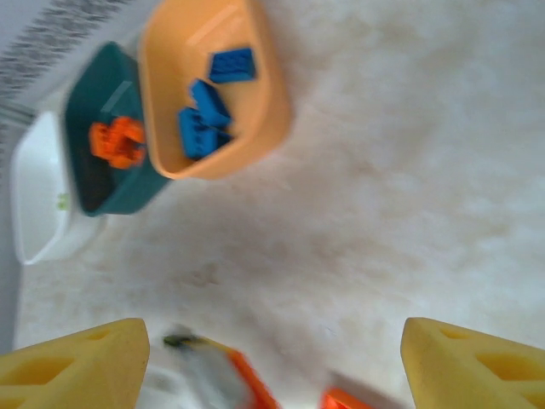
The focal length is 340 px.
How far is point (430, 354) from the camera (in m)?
0.08
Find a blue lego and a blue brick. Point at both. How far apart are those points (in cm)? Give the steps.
Blue lego: at (233, 66), depth ≈ 39.0 cm
Blue brick: at (213, 110), depth ≈ 38.0 cm
Gap across the image ≈ 5.9 cm
Depth gap = 39.0 - 38.0 = 1.0 cm
Total distance = √(gap across the image² + depth gap²) = √(5.9² + 1.0²) = 6.0 cm
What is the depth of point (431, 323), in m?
0.08
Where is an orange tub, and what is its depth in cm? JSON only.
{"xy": [186, 30], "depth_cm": 44.3}
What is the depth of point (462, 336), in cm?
7.7
